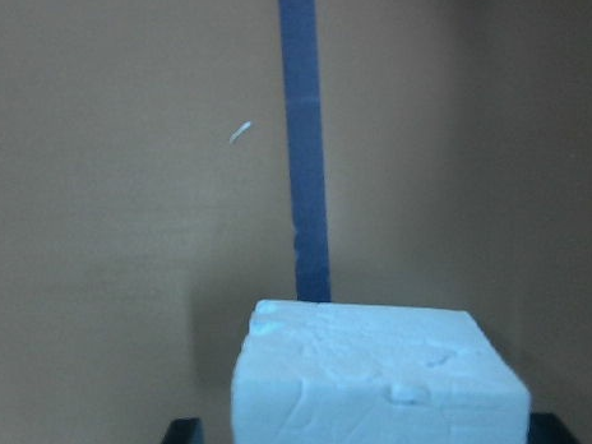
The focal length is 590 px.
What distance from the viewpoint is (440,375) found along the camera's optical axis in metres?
0.119

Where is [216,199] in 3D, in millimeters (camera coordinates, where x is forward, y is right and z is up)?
(172, -23, 6)

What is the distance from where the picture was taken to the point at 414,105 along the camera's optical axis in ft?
0.543

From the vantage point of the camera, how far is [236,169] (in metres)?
0.171

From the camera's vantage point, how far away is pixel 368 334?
5.57 inches

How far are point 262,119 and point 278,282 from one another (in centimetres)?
4.8

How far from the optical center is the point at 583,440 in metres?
0.176

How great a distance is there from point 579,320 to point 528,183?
44 millimetres

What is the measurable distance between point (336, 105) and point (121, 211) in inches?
2.72

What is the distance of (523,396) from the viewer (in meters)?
0.112

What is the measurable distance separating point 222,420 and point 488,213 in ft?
0.330

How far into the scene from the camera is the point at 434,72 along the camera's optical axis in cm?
16.4

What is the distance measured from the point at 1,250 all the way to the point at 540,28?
0.547 ft

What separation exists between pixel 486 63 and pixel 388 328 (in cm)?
7.8

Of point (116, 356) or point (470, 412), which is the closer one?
point (470, 412)

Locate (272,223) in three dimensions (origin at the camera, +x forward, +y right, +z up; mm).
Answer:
(172, -7, -1)

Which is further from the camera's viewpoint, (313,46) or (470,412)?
(313,46)

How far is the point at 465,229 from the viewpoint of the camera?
0.556ft

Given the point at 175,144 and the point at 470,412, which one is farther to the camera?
the point at 175,144

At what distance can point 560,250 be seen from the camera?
0.169m

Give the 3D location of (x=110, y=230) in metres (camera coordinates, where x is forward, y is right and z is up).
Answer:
(0.175, -0.054, -0.002)
